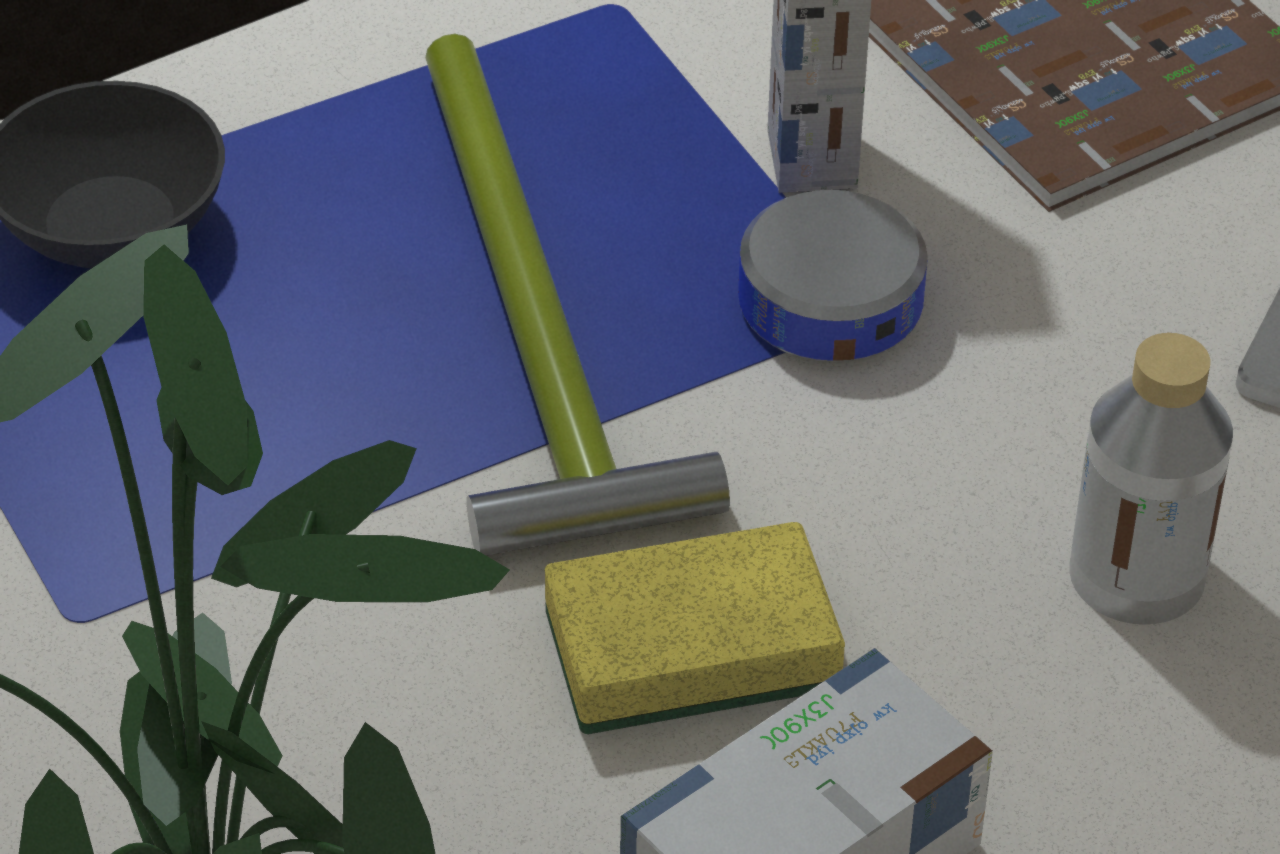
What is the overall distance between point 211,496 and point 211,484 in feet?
1.691

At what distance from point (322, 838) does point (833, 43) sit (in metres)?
0.613

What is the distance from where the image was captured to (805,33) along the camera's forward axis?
1.615 metres

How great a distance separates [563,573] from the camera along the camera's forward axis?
4.859 feet

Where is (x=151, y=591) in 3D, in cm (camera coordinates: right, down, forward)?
(-15.0, 5.1, 109.4)

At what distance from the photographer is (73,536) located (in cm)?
153.0

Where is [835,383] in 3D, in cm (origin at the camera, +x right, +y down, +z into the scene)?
(8.8, -2.0, 160.0)

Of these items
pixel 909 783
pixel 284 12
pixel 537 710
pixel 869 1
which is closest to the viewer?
pixel 909 783

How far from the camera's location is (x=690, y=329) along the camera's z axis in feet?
5.319

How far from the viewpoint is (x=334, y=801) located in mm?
1434

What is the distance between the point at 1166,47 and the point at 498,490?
44.5 cm

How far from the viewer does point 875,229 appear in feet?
5.306

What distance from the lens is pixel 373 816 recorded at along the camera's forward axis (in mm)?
1096

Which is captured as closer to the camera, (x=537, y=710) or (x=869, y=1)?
(x=537, y=710)

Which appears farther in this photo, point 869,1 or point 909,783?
point 869,1

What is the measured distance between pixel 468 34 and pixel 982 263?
11.56 inches

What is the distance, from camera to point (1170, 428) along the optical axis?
1432 millimetres
